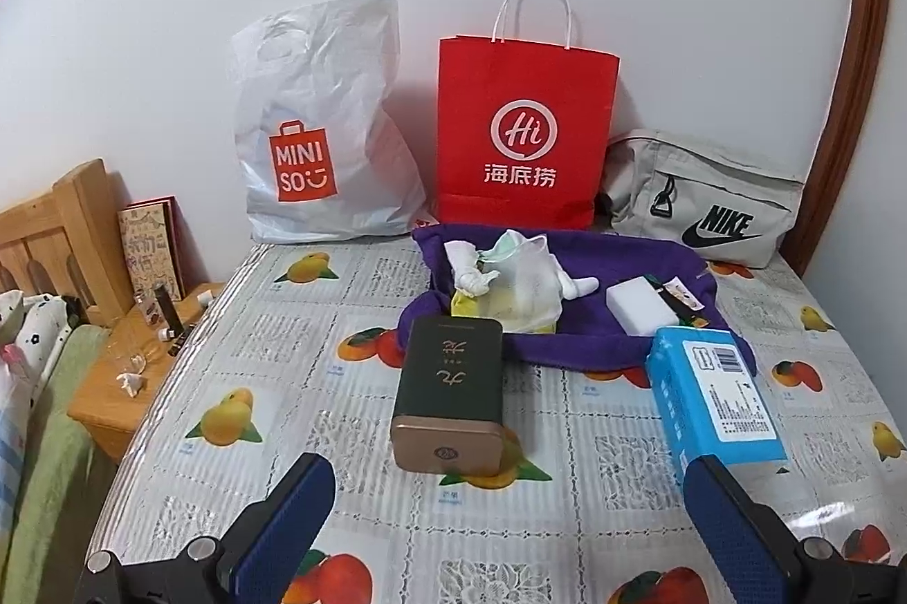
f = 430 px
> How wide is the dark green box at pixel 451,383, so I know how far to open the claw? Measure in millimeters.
76 millimeters
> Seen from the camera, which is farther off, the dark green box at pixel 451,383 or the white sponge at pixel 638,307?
The white sponge
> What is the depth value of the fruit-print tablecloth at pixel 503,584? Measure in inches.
10.3 inches
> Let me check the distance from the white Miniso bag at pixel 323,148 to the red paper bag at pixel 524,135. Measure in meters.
0.254 meters
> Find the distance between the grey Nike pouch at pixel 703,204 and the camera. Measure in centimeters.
55.8 centimeters
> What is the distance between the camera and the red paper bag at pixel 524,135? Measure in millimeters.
510 millimeters
